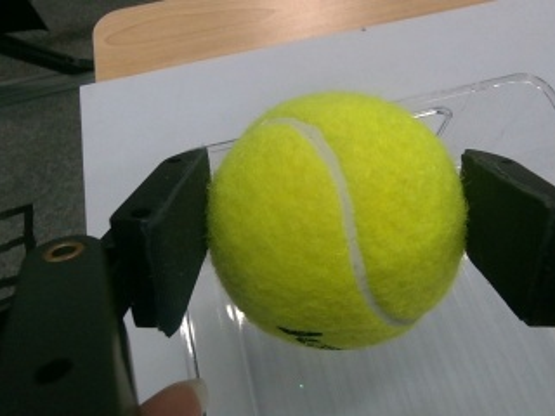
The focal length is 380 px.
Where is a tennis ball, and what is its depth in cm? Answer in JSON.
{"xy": [337, 207], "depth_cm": 6.4}
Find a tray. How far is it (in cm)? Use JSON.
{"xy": [474, 364], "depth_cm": 17.7}
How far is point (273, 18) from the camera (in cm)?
31.1
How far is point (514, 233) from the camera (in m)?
0.079
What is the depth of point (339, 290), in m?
0.067
